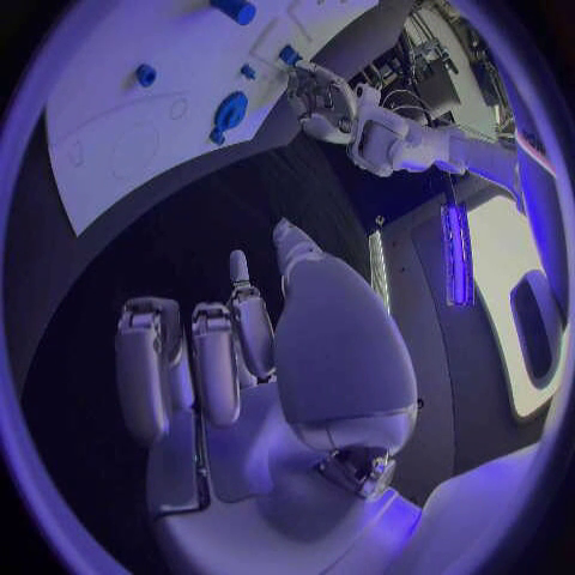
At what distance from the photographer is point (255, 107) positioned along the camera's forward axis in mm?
232

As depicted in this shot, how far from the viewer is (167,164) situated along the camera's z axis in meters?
0.173

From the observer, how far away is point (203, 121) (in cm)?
16.7

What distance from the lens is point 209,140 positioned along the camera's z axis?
21.5 cm

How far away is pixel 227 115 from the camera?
0.181 meters

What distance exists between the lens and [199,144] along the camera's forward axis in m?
0.202

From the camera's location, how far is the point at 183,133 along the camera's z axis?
15.5cm
